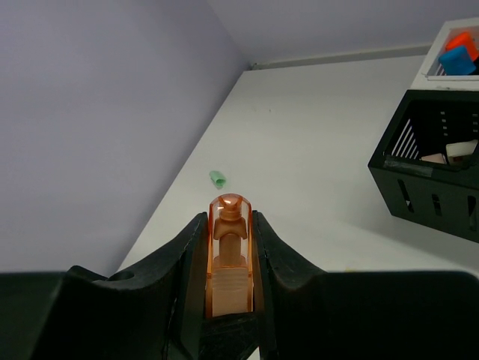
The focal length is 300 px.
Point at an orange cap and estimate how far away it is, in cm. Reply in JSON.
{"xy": [462, 39], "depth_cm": 33.2}
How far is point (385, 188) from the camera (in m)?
0.339
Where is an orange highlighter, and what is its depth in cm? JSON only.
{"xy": [230, 266], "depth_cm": 15.1}
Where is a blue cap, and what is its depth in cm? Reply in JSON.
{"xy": [456, 61], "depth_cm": 33.0}
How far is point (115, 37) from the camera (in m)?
0.606
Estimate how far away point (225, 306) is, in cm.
16.1
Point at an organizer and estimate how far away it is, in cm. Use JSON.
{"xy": [435, 195], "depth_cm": 29.2}
